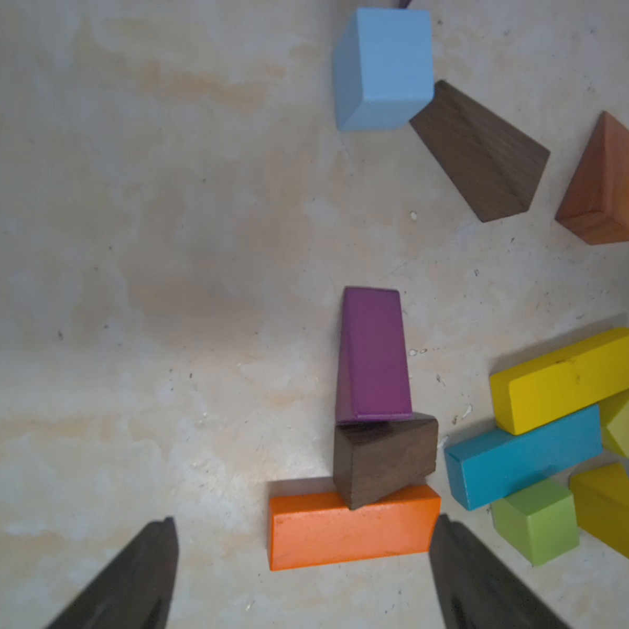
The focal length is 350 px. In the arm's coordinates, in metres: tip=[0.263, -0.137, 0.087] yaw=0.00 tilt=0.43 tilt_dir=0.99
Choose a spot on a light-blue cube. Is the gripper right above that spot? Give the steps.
Light-blue cube: at (382, 60)
Where the gripper would land: (256, 427)
Offset right in the image ≈ 0.045 m
Offset up in the image ≈ 0.140 m
Image right, in the arm's axes = (cos(yaw), sin(yaw)) = (cos(0.00), sin(0.00)) = (1.000, 0.000)
Image up, in the arm's axes = (-sin(yaw), cos(yaw)) = (0.000, 1.000)
Move = offset right · image right + offset up · image up = 0.045 · (1.000, 0.000) + 0.140 · (0.000, 1.000) = (0.045, 0.140) m
Target = tip + move = (0.263, -0.137) + (0.045, 0.140) = (0.308, 0.003) m
Distance to move = √(0.045² + 0.140²) = 0.147 m
Lined up (within 0.02 m)? 0.147 ≥ 0.02, so no
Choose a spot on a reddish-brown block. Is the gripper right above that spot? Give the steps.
Reddish-brown block: at (602, 202)
Where the gripper would land: (256, 427)
Offset right in the image ≈ 0.163 m
Offset up in the image ≈ 0.099 m
Image right, in the arm's axes = (cos(yaw), sin(yaw)) = (cos(0.00), sin(0.00)) = (1.000, 0.000)
Image up, in the arm's axes = (-sin(yaw), cos(yaw)) = (0.000, 1.000)
Move = offset right · image right + offset up · image up = 0.163 · (1.000, 0.000) + 0.099 · (0.000, 1.000) = (0.163, 0.099) m
Target = tip + move = (0.263, -0.137) + (0.163, 0.099) = (0.426, -0.038) m
Distance to move = √(0.163² + 0.099²) = 0.191 m
Lined up (within 0.02 m)? 0.191 ≥ 0.02, so no
